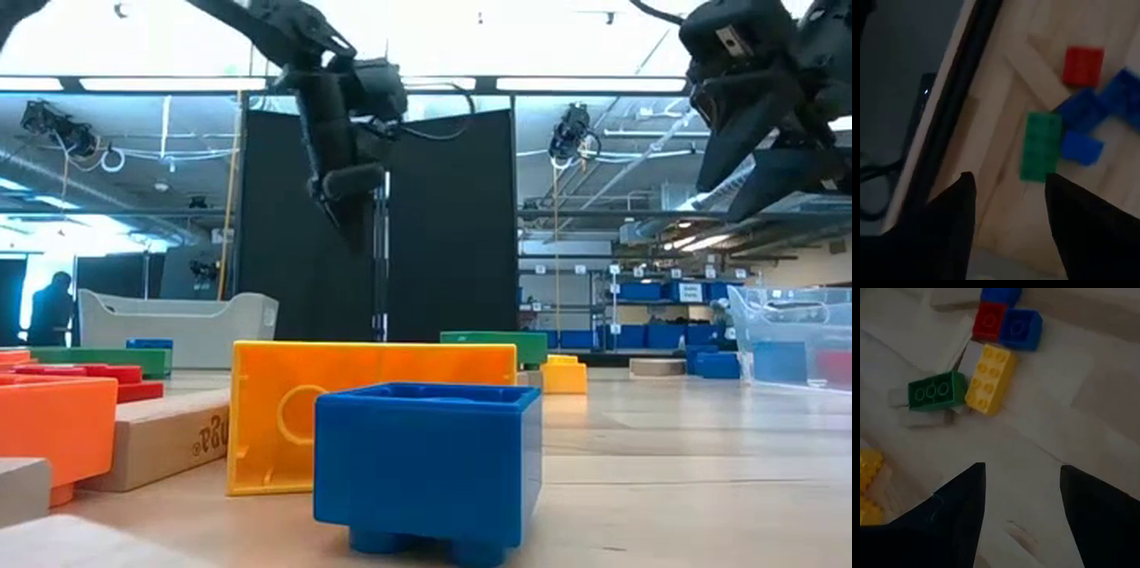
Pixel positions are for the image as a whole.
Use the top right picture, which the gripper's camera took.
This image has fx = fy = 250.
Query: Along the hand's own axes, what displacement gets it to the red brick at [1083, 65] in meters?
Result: right: 0.069 m, up: 0.044 m, forward: 0.131 m
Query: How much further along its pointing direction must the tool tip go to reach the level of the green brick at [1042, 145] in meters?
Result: 0.115 m
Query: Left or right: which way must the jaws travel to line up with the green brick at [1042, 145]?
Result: right
